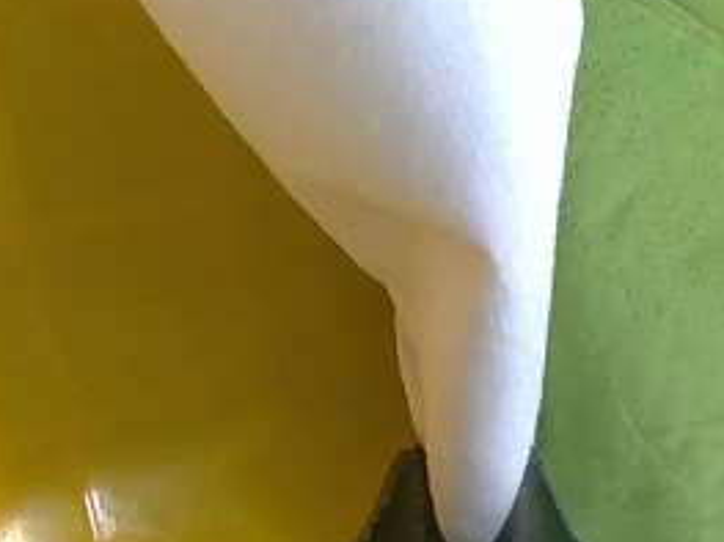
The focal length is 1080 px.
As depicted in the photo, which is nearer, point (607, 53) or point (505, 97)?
point (505, 97)

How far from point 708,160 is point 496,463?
56mm

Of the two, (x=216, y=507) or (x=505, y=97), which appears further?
(x=216, y=507)

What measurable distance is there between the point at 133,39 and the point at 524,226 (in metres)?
0.061

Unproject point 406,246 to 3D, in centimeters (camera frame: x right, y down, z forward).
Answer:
(0.5, -0.2, 10.7)

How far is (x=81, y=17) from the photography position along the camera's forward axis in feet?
0.440

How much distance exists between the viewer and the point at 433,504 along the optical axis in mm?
118

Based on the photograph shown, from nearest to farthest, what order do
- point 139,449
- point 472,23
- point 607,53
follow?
point 472,23
point 607,53
point 139,449

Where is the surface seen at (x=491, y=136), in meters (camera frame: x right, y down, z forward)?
(0.012, -0.012, 0.096)

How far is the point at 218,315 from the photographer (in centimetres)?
15.2

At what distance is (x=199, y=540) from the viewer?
16.2 centimetres

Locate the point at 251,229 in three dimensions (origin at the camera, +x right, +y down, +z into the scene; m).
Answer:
(-0.015, -0.005, 0.150)

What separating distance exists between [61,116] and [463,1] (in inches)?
2.49

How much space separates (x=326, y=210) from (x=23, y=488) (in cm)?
6.7

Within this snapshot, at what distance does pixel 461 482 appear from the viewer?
0.112 m

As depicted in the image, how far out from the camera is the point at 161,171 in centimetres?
14.3

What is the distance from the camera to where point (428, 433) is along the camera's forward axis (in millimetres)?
114

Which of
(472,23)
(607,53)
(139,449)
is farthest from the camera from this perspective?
(139,449)

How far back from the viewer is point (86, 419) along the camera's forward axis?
0.491 ft

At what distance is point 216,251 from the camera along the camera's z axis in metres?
0.149
